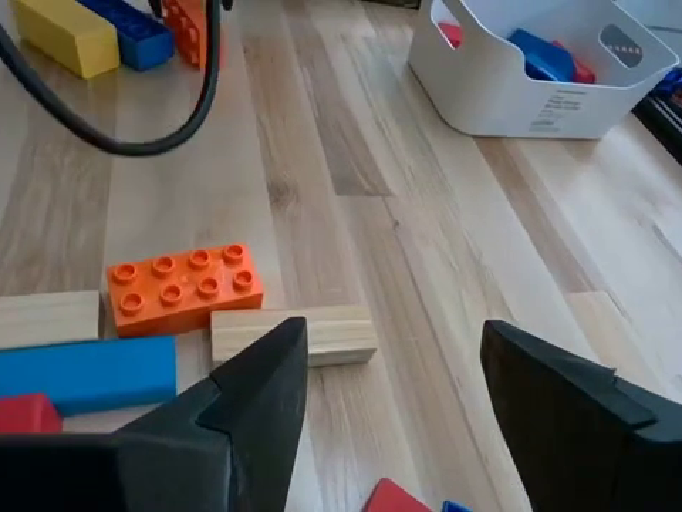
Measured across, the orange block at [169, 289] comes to 4 centimetres.
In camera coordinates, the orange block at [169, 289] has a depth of 20 centimetres.
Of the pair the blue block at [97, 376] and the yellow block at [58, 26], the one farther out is the yellow block.
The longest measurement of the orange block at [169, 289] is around 6 centimetres.
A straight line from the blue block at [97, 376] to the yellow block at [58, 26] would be 23 centimetres long.
